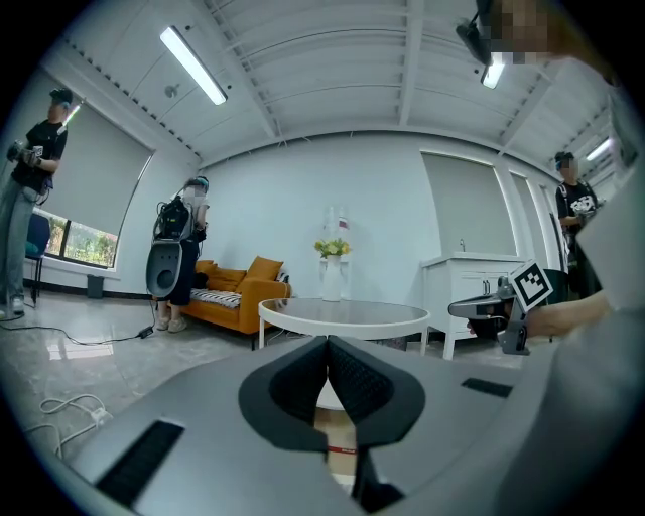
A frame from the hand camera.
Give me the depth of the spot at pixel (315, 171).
about 187.1 cm
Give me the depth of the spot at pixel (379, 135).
about 181.3 cm
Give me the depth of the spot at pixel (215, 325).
about 139.5 cm
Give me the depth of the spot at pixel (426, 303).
about 126.5 cm
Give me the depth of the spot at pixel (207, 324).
about 136.6 cm
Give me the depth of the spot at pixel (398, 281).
about 144.0 cm
